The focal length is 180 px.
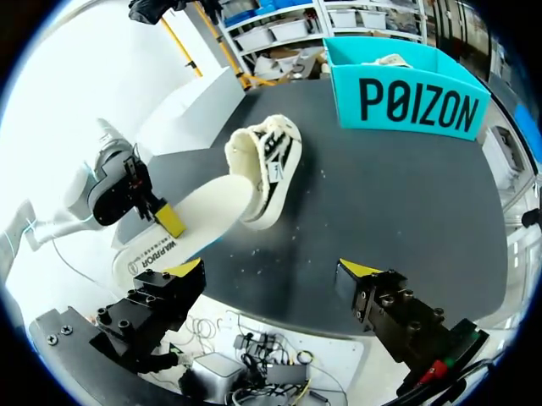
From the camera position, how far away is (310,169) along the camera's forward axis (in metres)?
0.34

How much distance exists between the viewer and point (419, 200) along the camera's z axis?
0.758ft

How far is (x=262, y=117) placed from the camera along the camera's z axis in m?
0.48

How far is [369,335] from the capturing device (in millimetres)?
172

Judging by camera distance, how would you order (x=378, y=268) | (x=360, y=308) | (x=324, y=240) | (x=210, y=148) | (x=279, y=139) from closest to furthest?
(x=360, y=308)
(x=378, y=268)
(x=324, y=240)
(x=279, y=139)
(x=210, y=148)

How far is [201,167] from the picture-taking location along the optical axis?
471 millimetres

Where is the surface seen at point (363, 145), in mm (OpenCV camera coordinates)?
(187, -113, 320)

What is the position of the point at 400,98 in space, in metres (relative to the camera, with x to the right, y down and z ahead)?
(0.248, -0.198, 0.235)

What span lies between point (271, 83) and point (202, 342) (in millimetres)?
2622

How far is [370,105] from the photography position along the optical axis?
0.28m

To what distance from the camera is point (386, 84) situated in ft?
0.73

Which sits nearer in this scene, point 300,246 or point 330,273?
point 330,273

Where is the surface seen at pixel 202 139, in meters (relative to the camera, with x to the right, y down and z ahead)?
(-0.203, -0.179, 0.474)

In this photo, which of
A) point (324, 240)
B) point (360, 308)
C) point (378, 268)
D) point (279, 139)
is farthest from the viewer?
point (279, 139)

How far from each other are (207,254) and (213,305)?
93.7 centimetres

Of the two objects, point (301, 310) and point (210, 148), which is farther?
point (210, 148)

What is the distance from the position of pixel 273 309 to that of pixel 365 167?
0.959ft

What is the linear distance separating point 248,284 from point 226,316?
3.044ft

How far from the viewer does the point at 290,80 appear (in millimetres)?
1471

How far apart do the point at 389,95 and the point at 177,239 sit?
0.42 metres

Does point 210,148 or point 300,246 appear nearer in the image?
point 300,246

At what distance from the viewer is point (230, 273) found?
0.29m

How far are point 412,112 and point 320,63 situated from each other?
5.602ft
